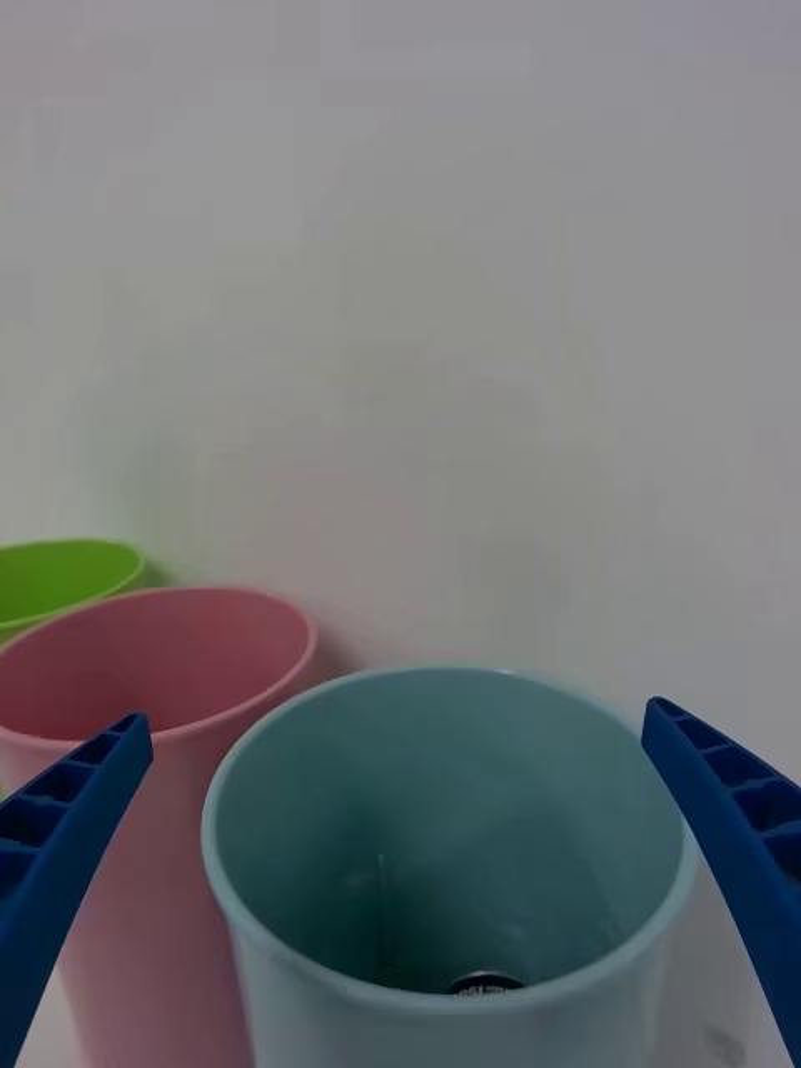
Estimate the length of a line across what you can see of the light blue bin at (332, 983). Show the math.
Real span ≈ 14.4 cm
Edge pixels: (206, 867), (695, 867)
Span in the image = 695 − 206 = 489 px
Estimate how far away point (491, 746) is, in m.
0.295
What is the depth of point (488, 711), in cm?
29.4
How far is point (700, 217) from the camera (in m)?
0.225
